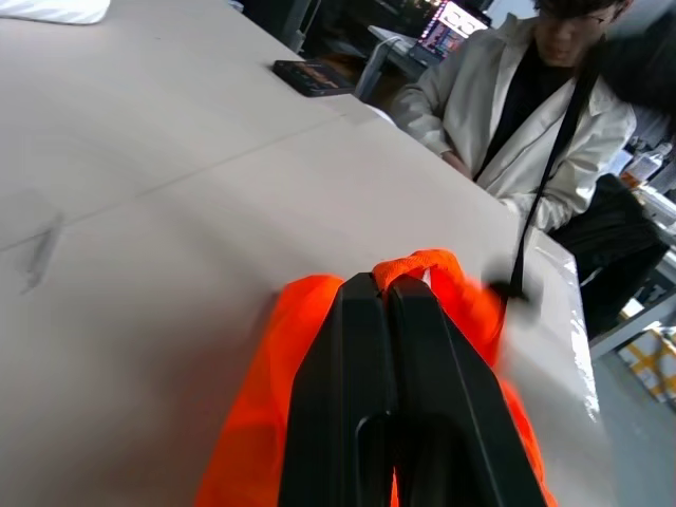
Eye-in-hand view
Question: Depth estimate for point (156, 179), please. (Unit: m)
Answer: 0.291 m

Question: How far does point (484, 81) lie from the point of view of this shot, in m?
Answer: 0.892 m

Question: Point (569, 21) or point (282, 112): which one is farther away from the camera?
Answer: point (569, 21)

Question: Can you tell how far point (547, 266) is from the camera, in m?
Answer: 0.543 m

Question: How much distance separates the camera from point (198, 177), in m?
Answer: 0.313 m

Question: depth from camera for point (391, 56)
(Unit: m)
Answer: 1.419 m

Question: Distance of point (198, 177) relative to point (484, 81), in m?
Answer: 0.782 m

